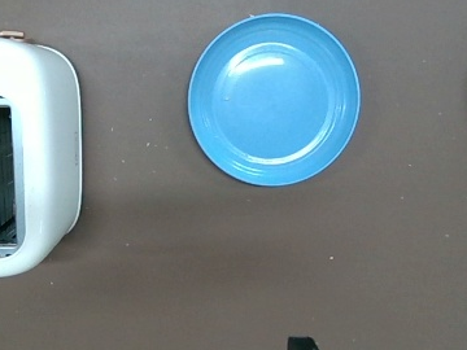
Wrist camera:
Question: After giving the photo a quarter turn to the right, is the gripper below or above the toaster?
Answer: Below

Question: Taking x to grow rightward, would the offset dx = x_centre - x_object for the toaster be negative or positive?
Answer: Positive

